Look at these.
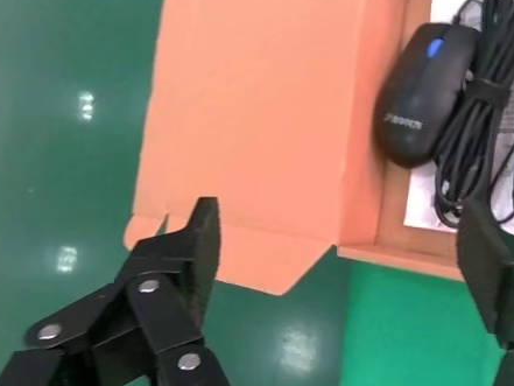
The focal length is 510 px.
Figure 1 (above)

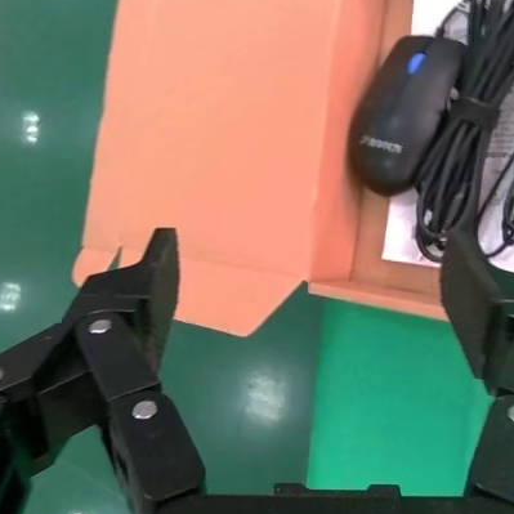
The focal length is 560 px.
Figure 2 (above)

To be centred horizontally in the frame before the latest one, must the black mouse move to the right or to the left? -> left
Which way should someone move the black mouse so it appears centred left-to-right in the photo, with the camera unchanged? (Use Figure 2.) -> left
